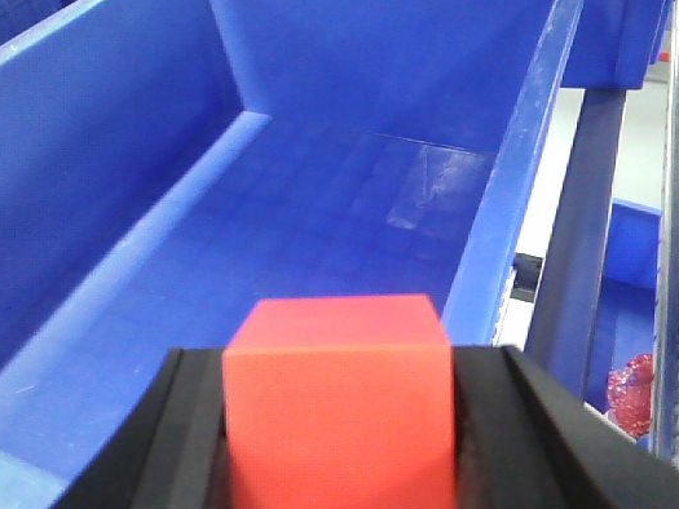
Q: Tell which is farther away: point <246, 375> or the open blue crate at <120, 146>.
A: the open blue crate at <120, 146>
Q: In this image, which is closer: point <361, 501> or point <533, 180>?
A: point <361, 501>
Q: Of point <198, 425> and point <321, 185>, is the latter farther from the camera? Return a boolean.
A: true
Q: From the viewpoint of this shot, is point <468, 496> under 20 centimetres away? Return a boolean.
A: true
Q: What is the Euclidean distance between the open blue crate at <120, 146> and point <468, 496>? Roughly is fine. Say it as you would aloud.
A: forty-nine centimetres
Q: Determine whether point <145, 483> is positioned at a distance of less than 5.2 centimetres from the camera. Return a boolean.
A: false
